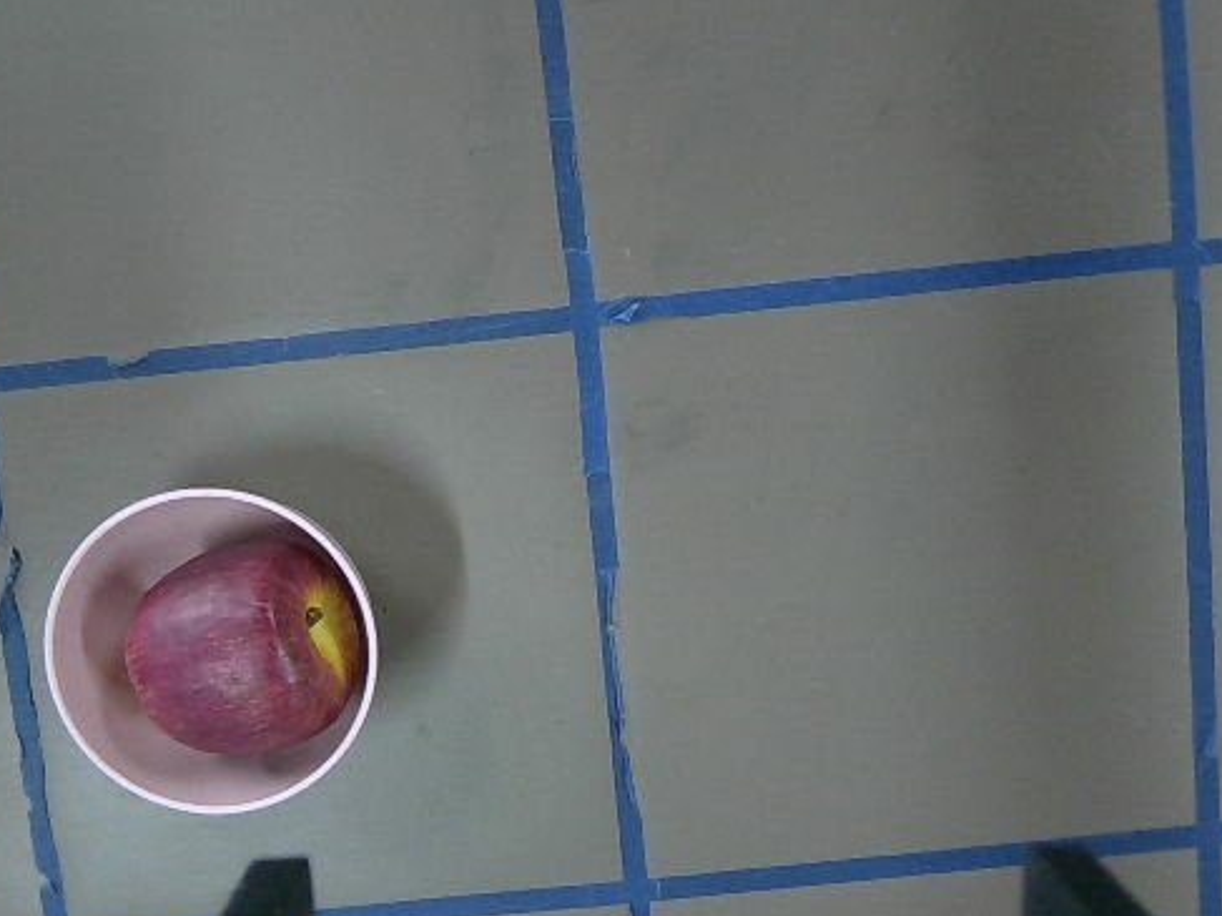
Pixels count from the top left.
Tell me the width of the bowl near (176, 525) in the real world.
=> Approximately 118 mm.
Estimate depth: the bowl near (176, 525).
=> Approximately 451 mm.
